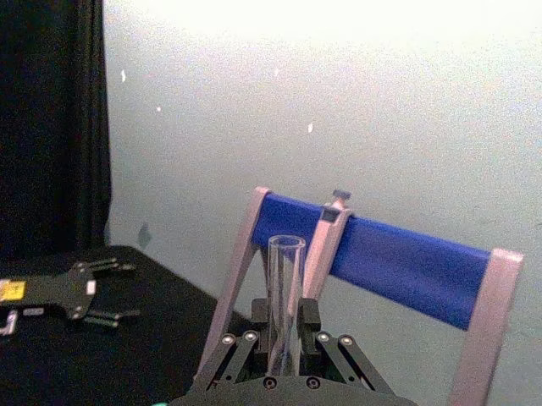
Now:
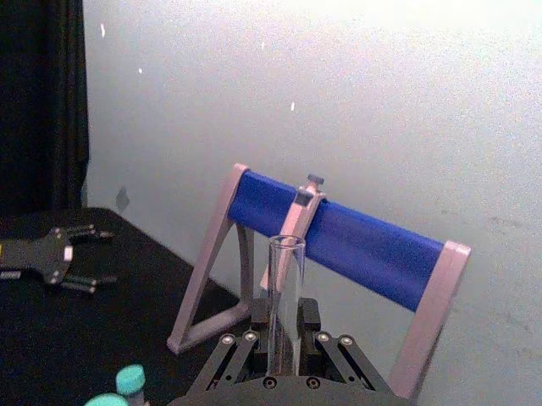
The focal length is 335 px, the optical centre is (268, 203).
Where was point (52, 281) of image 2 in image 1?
[75, 316]
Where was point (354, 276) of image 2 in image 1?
[392, 293]
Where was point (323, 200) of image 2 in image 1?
[352, 215]
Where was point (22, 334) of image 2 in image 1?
[45, 375]
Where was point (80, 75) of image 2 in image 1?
[103, 119]
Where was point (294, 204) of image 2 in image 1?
[320, 221]
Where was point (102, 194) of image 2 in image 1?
[125, 233]
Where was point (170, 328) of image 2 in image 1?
[196, 364]
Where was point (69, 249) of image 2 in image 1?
[92, 283]
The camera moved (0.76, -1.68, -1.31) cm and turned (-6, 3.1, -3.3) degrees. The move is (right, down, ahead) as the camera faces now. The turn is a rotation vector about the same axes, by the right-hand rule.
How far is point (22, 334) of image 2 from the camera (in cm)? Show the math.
Same point in image 1: (45, 375)
Lens distortion: small
With the camera's turn undone = (45, 375) rotated by (6, -3.1, 3.3) degrees = (20, 325)
Parallax in y = 325 - 334 = -9 px, too small to triangulate
Depth by eye ≈ 45.4 cm
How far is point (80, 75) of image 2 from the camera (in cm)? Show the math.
Same point in image 1: (103, 119)
Lens distortion: small
With the camera's turn undone = (103, 119) rotated by (6, -3.1, 3.3) degrees = (80, 67)
Parallax in y = 67 - 75 = -8 px, too small to triangulate
Depth by eye ≈ 89.3 cm
